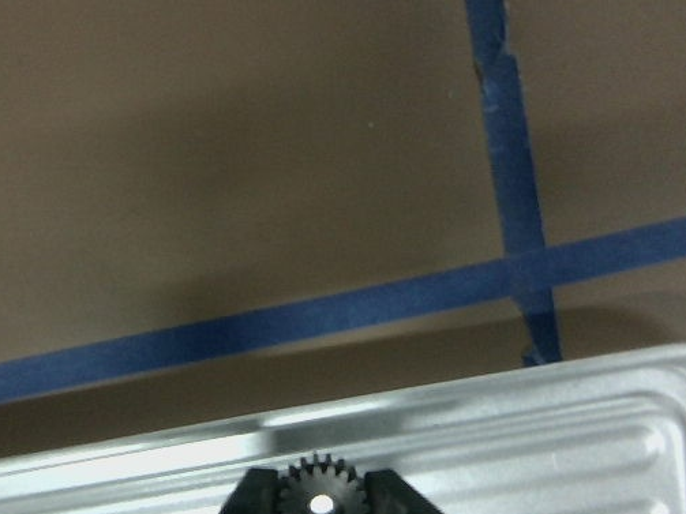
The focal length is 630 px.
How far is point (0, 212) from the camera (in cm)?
15.8
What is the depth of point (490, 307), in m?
0.158
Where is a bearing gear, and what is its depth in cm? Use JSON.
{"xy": [322, 498], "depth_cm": 14.5}
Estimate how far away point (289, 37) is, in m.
0.150
